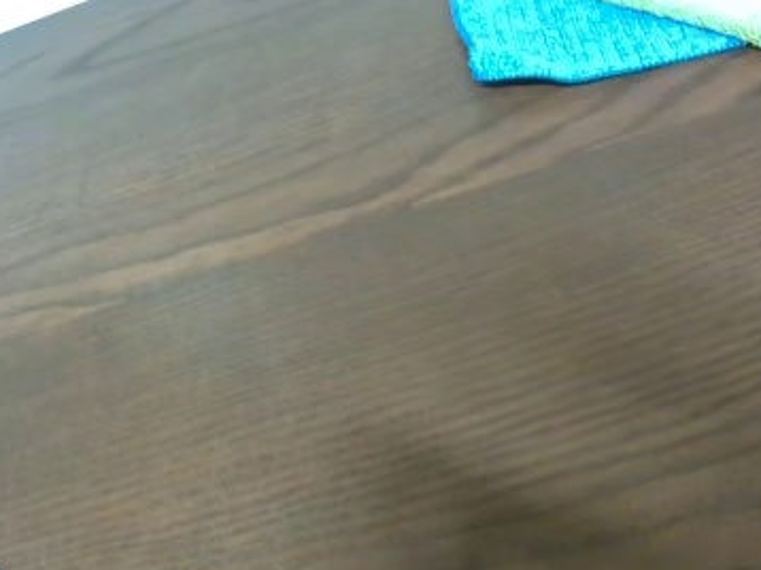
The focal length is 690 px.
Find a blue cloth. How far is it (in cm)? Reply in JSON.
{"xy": [536, 39], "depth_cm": 33.5}
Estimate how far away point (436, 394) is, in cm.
24.2
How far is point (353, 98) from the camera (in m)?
0.358
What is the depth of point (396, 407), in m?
0.244
